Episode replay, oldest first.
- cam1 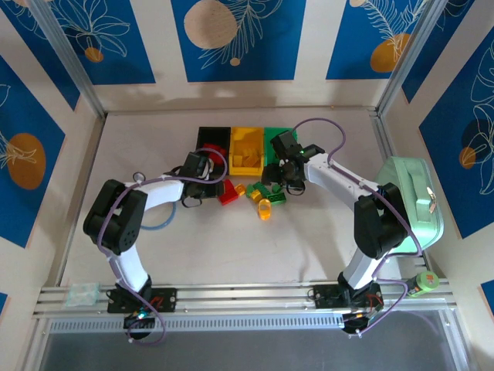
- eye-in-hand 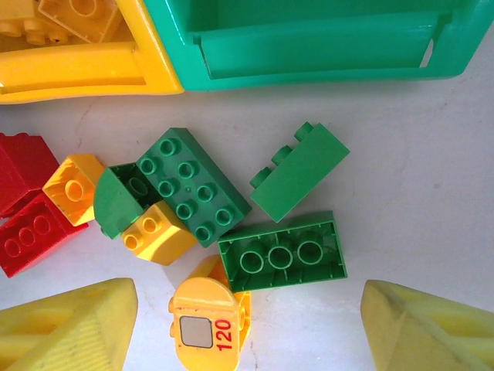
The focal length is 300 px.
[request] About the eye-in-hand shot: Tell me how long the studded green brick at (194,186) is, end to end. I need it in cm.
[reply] 6.1
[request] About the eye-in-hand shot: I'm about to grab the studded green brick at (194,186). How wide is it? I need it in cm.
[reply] 3.5
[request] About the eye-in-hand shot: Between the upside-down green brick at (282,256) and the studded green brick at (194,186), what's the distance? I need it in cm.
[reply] 6.2
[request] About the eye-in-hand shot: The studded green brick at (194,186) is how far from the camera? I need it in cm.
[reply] 16.8
